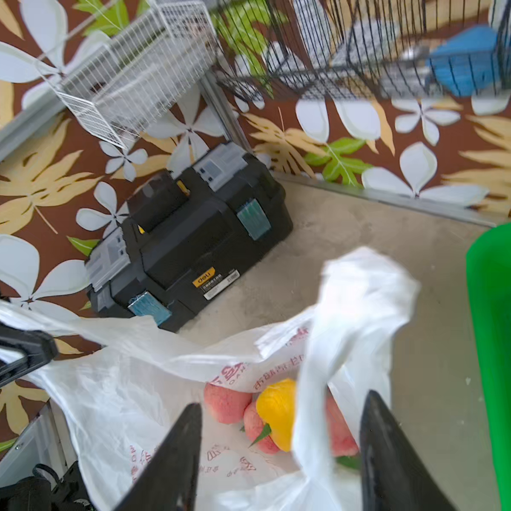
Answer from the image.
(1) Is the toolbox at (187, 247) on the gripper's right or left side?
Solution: left
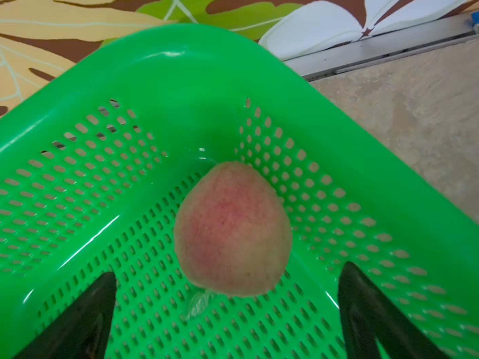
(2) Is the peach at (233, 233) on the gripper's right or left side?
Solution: right
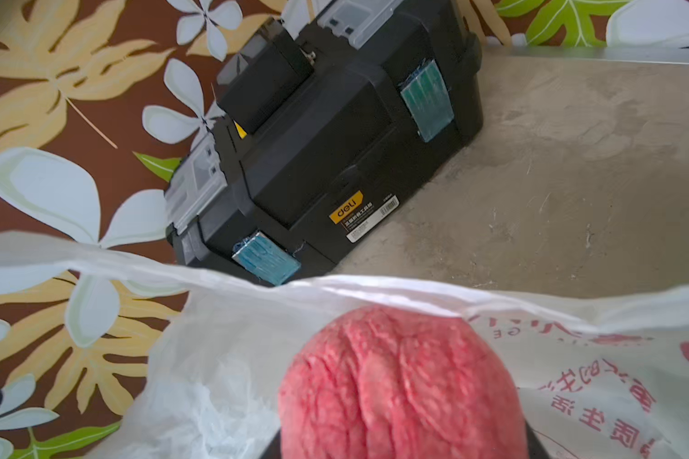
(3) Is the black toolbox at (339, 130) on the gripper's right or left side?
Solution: left
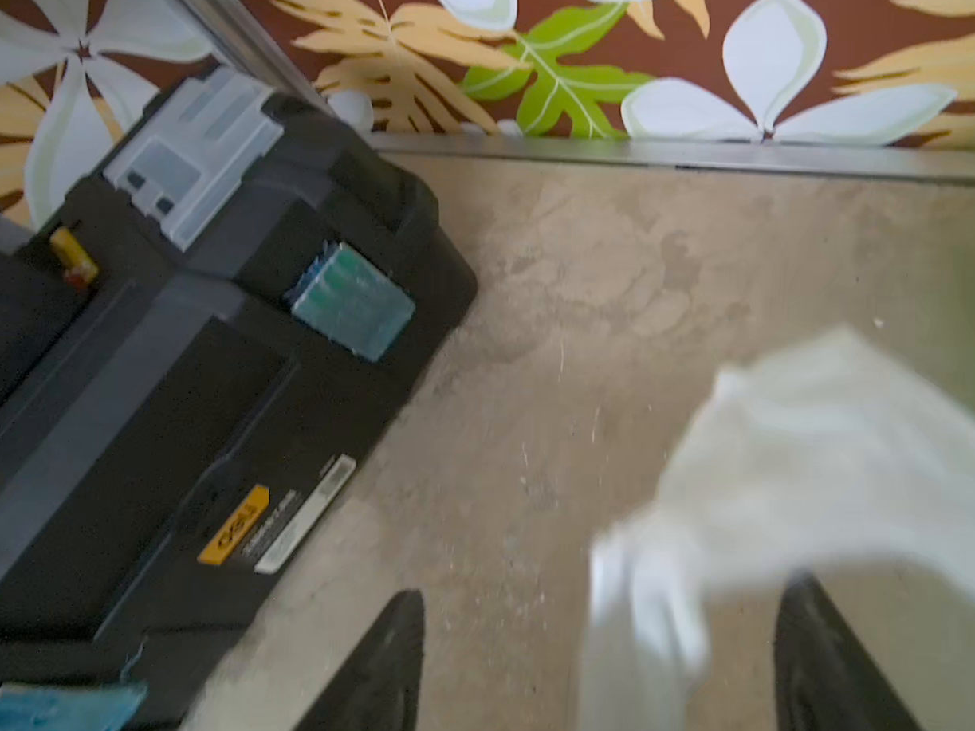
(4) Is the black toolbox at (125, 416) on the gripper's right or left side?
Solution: left
